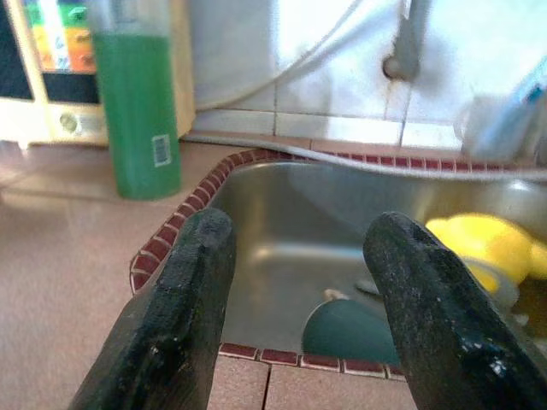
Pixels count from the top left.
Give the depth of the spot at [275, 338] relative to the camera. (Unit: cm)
Roughly 36.9 cm from the viewpoint.
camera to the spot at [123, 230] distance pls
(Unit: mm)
It's roughly 258 mm from the lens.
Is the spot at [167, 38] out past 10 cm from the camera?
Yes.
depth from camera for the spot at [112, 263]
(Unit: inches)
It's 8.6 in away.
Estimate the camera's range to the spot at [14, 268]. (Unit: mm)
211 mm, roughly.
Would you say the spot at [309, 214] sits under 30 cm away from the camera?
No.
